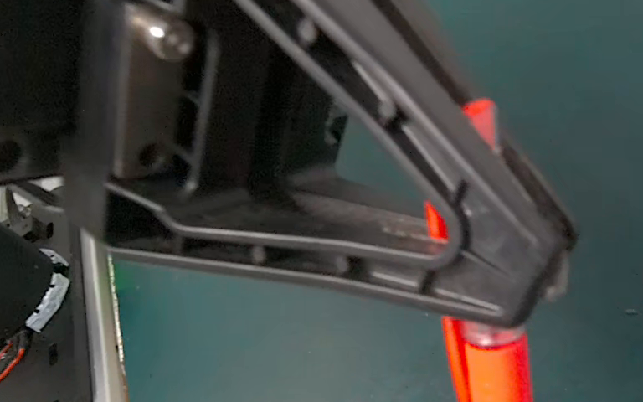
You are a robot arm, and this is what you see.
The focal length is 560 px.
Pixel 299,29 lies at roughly 0.101m from the camera.
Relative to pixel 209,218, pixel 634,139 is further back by 0.159m.
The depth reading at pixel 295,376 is 0.286m.
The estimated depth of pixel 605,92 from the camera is 0.305m.
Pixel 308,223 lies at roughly 0.111m from the camera.
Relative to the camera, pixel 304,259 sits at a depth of 0.110m.
